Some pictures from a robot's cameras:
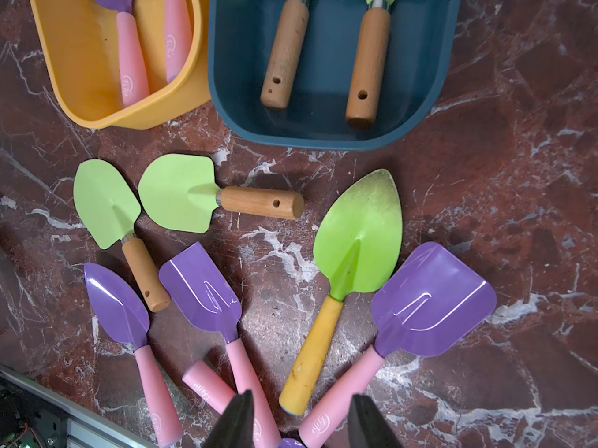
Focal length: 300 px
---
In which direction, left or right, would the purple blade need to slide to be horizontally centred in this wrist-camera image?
left
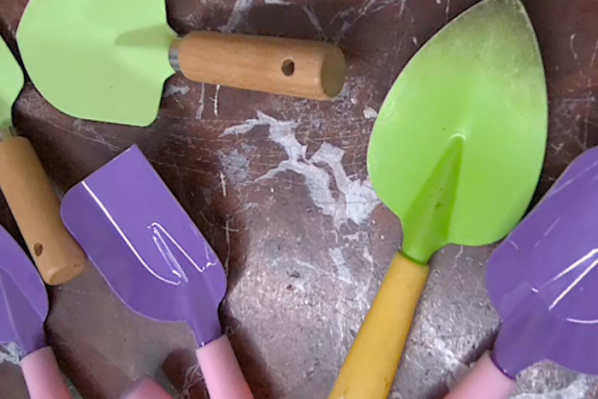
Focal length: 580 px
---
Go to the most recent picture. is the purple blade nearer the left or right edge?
left
